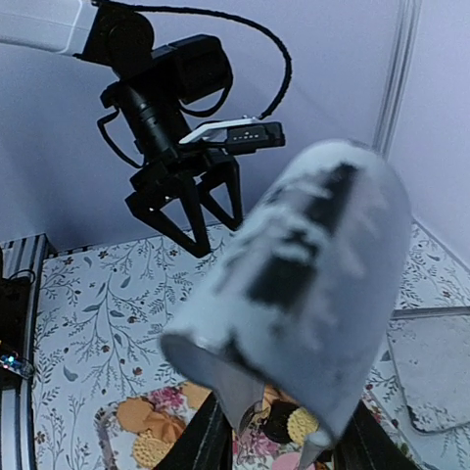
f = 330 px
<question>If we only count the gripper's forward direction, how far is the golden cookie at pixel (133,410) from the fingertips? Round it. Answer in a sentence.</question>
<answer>The golden cookie at pixel (133,410) lies ahead of the gripper tips, along the gripper axis, by 5 in.</answer>
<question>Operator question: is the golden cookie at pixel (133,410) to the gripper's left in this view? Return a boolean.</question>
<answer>true</answer>
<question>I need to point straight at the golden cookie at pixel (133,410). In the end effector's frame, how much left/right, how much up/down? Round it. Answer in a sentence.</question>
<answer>The sideways and vertical offset from the gripper's axis to the golden cookie at pixel (133,410) is 6 in to the left and 8 in down.</answer>
